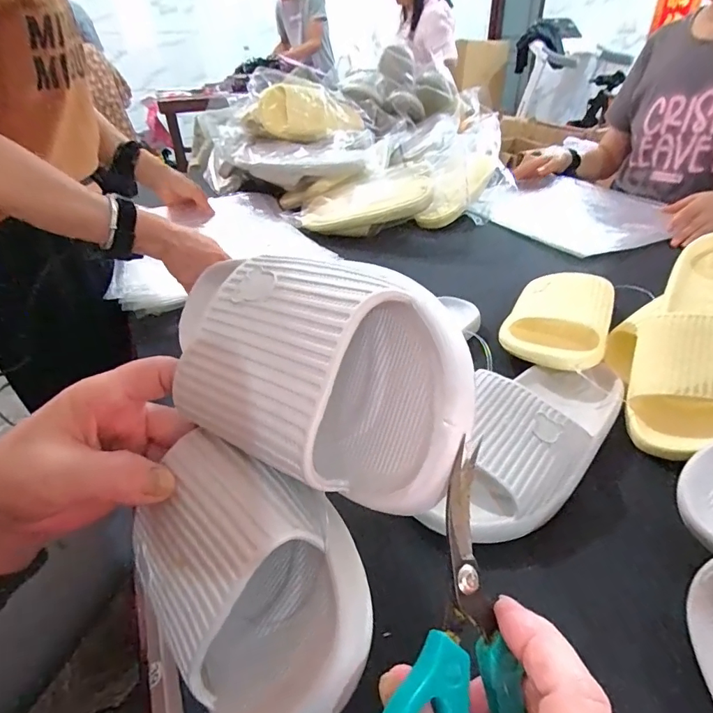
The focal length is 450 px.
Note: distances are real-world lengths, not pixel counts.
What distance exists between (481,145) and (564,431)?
2.992 feet

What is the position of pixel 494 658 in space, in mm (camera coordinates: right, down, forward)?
(50, 110, 165)

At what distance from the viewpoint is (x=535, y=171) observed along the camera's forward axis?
1079 millimetres

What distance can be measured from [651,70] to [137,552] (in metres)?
1.358

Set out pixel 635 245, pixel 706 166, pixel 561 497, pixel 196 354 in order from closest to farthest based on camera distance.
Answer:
pixel 196 354 < pixel 561 497 < pixel 635 245 < pixel 706 166

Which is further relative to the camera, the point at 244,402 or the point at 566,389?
the point at 566,389

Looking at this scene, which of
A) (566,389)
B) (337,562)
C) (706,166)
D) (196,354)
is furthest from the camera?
(706,166)

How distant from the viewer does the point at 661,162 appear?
1.038m

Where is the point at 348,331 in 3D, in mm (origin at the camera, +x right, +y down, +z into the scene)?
(-4, -11, 200)

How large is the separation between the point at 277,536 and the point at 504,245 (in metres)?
0.720

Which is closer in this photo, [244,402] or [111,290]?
[244,402]

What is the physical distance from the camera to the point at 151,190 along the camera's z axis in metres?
0.882

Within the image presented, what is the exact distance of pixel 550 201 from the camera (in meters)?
1.056

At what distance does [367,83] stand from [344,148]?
12.55 inches

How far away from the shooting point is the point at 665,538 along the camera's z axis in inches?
12.55

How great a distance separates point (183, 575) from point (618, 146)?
1396 millimetres

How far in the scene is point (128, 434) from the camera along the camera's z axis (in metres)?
0.242

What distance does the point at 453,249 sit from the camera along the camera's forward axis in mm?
796

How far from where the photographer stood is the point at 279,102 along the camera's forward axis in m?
0.880

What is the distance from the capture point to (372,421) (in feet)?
0.712

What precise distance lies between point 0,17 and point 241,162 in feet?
1.572

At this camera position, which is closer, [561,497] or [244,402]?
[244,402]

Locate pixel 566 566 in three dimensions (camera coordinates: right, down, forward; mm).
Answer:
(147, 147, 316)
